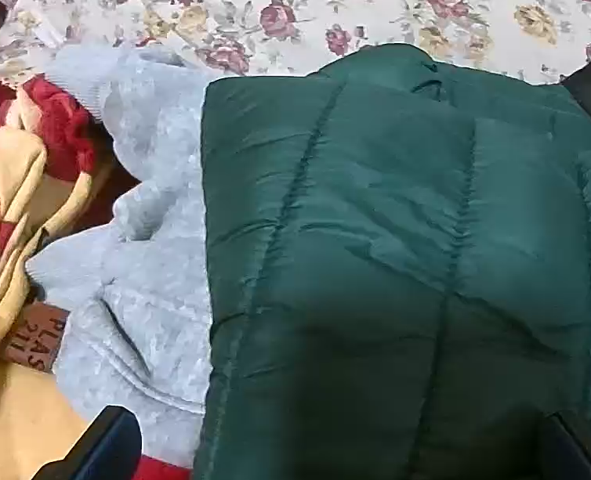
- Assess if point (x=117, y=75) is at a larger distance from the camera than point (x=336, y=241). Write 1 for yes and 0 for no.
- 1
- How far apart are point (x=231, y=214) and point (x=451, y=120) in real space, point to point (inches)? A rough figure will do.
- 3 in.
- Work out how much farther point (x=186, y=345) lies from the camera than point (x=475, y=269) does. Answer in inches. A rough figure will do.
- 3 in.
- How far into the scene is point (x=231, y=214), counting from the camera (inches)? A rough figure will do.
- 6 in.
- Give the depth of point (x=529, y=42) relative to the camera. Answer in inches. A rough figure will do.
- 10 in.
